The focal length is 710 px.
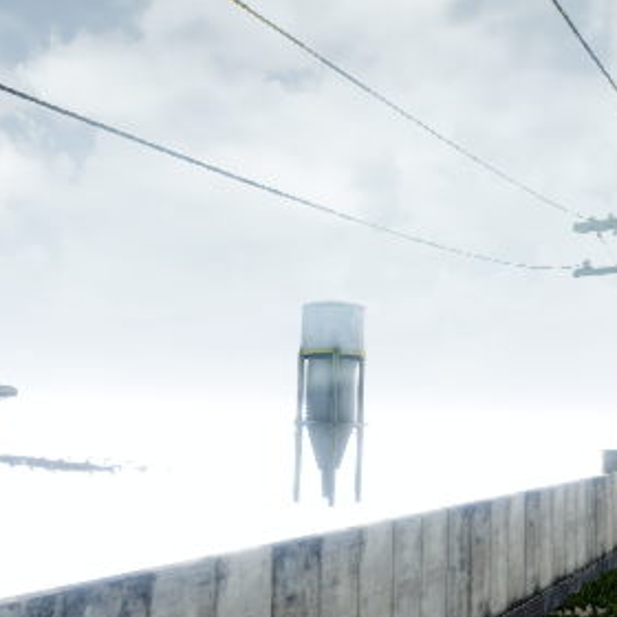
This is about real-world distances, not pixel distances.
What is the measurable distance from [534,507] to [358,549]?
9367 mm

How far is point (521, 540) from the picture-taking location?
61.7 ft

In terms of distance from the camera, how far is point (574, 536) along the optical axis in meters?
22.7

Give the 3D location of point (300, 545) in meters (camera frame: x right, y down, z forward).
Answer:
(-0.13, 3.86, 11.01)

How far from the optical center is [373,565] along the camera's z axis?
1272 centimetres

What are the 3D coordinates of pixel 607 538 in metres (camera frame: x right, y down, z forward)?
(11.12, 8.79, 25.93)

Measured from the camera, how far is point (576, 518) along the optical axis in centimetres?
2293

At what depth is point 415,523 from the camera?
14094mm

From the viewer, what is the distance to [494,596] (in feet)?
56.3

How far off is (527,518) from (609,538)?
9.12m

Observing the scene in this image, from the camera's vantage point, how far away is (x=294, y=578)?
35.5 ft

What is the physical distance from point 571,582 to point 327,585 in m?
14.0

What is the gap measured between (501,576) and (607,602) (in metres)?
6.24

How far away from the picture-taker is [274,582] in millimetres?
10426

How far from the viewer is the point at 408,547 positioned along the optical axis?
1382 cm

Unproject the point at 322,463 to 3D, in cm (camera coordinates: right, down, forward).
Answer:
(90, 1032, 4467)

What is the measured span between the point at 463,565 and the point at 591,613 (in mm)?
8031
